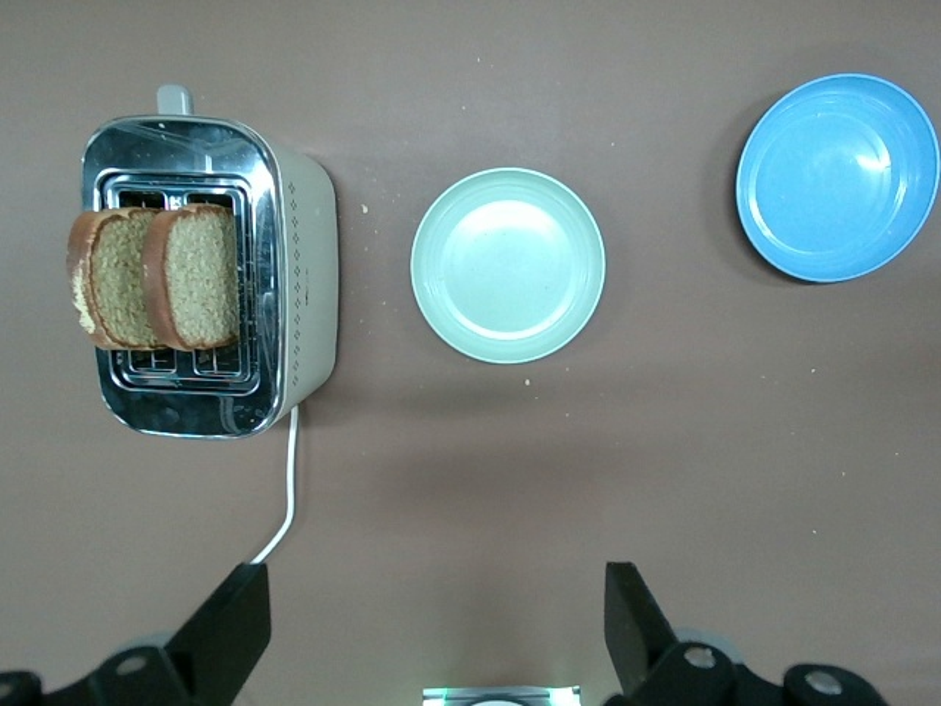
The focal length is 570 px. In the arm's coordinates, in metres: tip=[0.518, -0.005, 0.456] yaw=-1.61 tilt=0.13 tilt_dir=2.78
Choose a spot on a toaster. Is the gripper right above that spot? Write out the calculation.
Toaster: at (174, 158)
Spot straight below the gripper: (483, 325)
Error right in the picture ≈ -0.220 m
Error up in the picture ≈ 0.157 m
Picture right, in the arm's axes = (cos(yaw), sin(yaw)) = (cos(-1.61), sin(-1.61)) = (-0.039, -0.999)
Picture up, in the arm's axes = (-sin(yaw), cos(yaw)) = (0.999, -0.039)
Move = error right · picture right + error up · picture up = -0.220 · (-0.039, -0.999) + 0.157 · (0.999, -0.039) = (0.165, 0.214) m
Goal = tip + move = (0.518, -0.005) + (0.165, 0.214) = (0.683, 0.209) m
Distance to move = √(0.165² + 0.214²) = 0.270 m
Lined up (within 0.02 m)? 0.270 ≥ 0.02, so no
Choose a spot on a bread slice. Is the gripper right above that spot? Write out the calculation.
Bread slice: at (191, 278)
Spot straight below the gripper: (483, 325)
Error right in the picture ≈ -0.204 m
Error up in the picture ≈ 0.070 m
Picture right, in the arm's axes = (cos(yaw), sin(yaw)) = (cos(-1.61), sin(-1.61)) = (-0.039, -0.999)
Picture up, in the arm's axes = (-sin(yaw), cos(yaw)) = (0.999, -0.039)
Move = error right · picture right + error up · picture up = -0.204 · (-0.039, -0.999) + 0.070 · (0.999, -0.039) = (0.078, 0.201) m
Goal = tip + move = (0.518, -0.005) + (0.078, 0.201) = (0.596, 0.196) m
Distance to move = √(0.078² + 0.201²) = 0.216 m
Lined up (within 0.02 m)? 0.216 ≥ 0.02, so no
